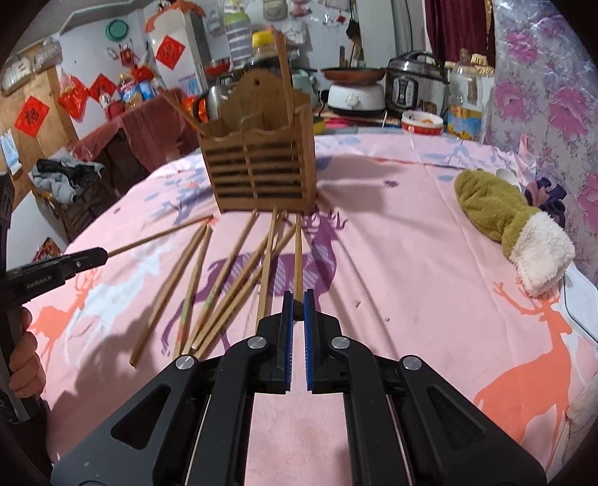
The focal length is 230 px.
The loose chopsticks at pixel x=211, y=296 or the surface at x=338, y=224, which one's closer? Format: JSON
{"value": "loose chopsticks at pixel x=211, y=296"}
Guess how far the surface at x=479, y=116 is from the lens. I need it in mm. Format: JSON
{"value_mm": 410}
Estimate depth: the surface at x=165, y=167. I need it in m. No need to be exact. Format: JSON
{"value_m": 0.59}
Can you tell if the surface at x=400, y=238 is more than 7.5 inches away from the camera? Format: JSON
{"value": true}
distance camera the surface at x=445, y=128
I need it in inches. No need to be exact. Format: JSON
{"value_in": 20}
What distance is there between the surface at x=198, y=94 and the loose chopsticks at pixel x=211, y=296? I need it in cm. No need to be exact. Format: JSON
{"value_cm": 246}
